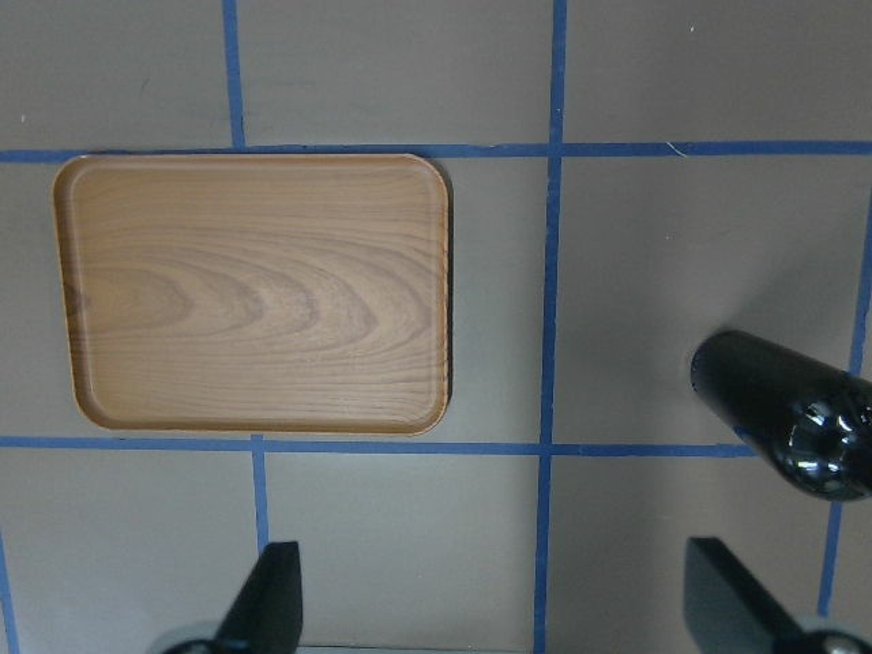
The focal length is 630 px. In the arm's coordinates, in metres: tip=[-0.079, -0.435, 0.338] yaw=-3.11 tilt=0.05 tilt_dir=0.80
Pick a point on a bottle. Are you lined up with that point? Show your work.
Bottle: at (804, 412)
Where the gripper would land: (475, 334)
Gap right in the image ≈ 0.182 m
Gap up in the image ≈ -0.022 m
Image right, in the arm's axes = (cos(yaw), sin(yaw)) = (cos(-3.11), sin(-3.11)) = (-1.000, -0.032)
Image up, in the arm's axes = (-sin(yaw), cos(yaw)) = (0.032, -1.000)
Move = gap right · image right + gap up · image up = 0.182 · (-1.000, -0.032) + (-0.022) · (0.032, -1.000) = (-0.183, 0.016) m
Target = tip + move = (-0.079, -0.435) + (-0.183, 0.016) = (-0.262, -0.419) m
Length of the move = √((-0.183)² + 0.016²) = 0.184 m
Lined up (within 0.02 m)? 0.184 ≥ 0.02, so no
